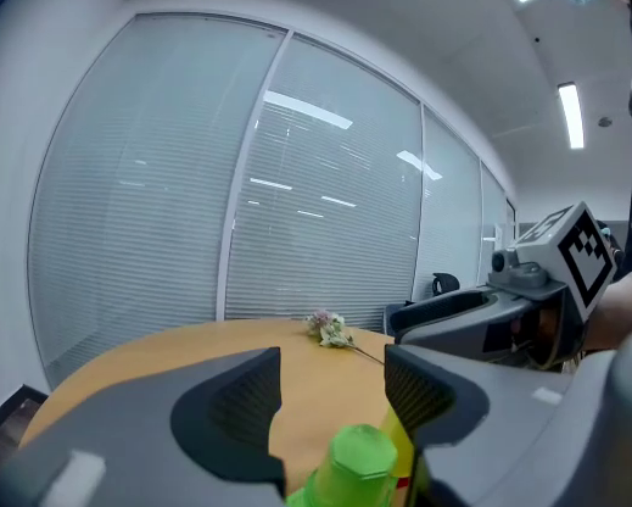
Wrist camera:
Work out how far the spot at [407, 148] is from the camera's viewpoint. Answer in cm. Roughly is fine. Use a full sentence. Looking through the camera, the spot at [407, 148] is about 107 cm away.
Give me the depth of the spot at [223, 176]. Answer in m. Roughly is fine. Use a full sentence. From the lens, the spot at [223, 176] is about 0.70 m away.
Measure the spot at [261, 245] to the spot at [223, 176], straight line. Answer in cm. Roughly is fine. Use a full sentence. The spot at [223, 176] lies at a distance from the spot at [261, 245] of about 33 cm.
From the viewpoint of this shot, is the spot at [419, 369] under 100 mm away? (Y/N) Y
